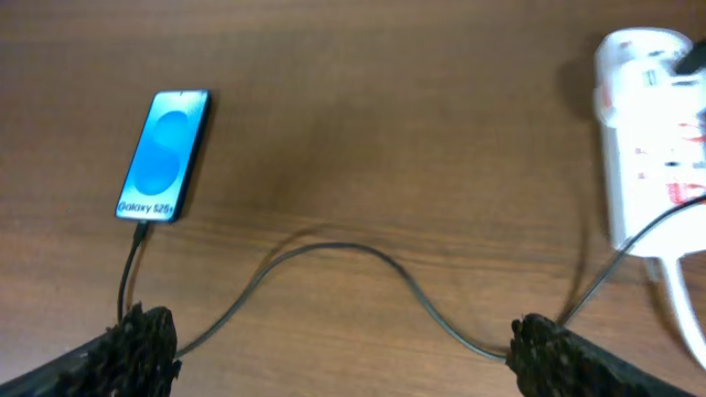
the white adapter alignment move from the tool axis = 0.23 metres to the right; 0.03 metres up
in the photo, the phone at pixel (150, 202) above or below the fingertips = Above
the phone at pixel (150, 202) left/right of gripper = Left
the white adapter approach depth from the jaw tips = 0.21 metres
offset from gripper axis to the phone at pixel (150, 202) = 0.21 metres to the left; 0.09 metres down
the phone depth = 0.38 metres
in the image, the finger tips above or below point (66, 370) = Above
